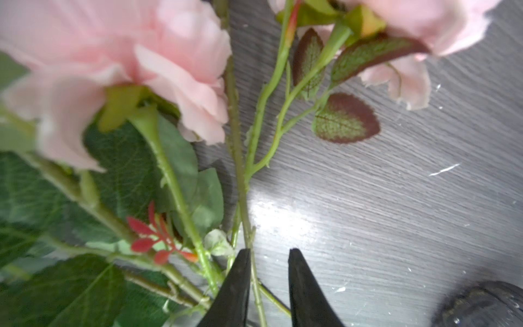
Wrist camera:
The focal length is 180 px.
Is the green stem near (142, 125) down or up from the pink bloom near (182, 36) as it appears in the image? Down
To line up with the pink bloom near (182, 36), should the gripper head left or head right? Left
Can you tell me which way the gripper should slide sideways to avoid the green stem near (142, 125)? Right
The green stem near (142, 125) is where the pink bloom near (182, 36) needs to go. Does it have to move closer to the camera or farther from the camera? Farther
